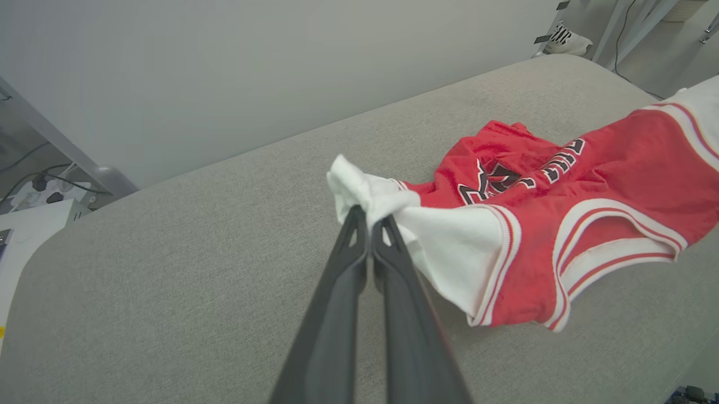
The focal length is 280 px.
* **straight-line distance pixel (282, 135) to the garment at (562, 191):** 57.2 centimetres.
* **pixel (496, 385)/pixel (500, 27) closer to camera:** Pixel (496, 385).
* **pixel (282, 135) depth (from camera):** 65.6 centimetres.
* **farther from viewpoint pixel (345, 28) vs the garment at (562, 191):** Pixel (345, 28).
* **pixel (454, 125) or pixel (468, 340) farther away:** Pixel (454, 125).
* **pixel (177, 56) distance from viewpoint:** 44.4 centimetres.
